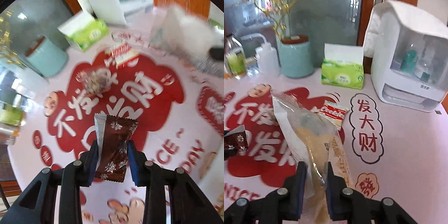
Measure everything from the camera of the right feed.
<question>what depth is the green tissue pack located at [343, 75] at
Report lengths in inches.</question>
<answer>Approximately 15.1 inches.</answer>
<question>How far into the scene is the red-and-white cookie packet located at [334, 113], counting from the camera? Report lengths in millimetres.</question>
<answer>Approximately 314 millimetres.</answer>
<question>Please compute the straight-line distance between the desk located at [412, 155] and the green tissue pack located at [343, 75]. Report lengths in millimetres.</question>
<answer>Approximately 284 millimetres.</answer>
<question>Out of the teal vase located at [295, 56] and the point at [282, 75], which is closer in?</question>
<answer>The teal vase located at [295, 56].</answer>
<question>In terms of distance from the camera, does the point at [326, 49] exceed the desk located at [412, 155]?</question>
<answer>Yes.</answer>
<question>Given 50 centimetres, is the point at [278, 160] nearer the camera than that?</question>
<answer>Yes.</answer>
